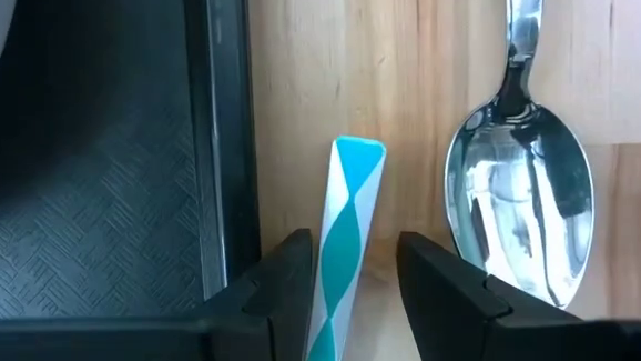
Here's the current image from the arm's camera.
- is there a teal-and-white striped straw here
(Y/N)
- Y
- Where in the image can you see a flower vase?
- Not in this picture
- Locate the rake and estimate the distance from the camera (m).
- Rake not found
- What's the camera's distance to the surface at (583,190)?
- About 0.10m
